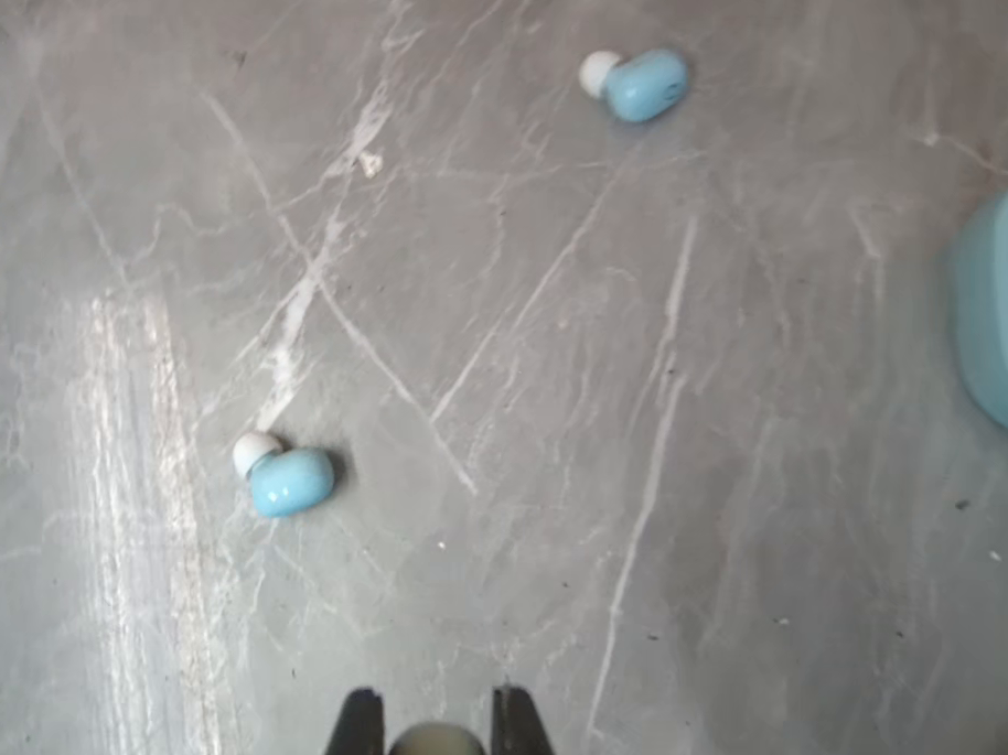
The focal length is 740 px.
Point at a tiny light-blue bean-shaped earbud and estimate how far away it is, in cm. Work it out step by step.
Pixel: (637, 87)
Edge pixels: (584, 87), (688, 83)
Size in the image = √((688 − 584)² + (87 − 83)²) = 104 px
True size ≈ 2.8 cm
Depth = focal length × true size / size in the image = 740 × 2.8 / 104 = 19.9 cm
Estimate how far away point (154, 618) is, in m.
0.195
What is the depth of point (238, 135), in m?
0.221
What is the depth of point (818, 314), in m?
0.193
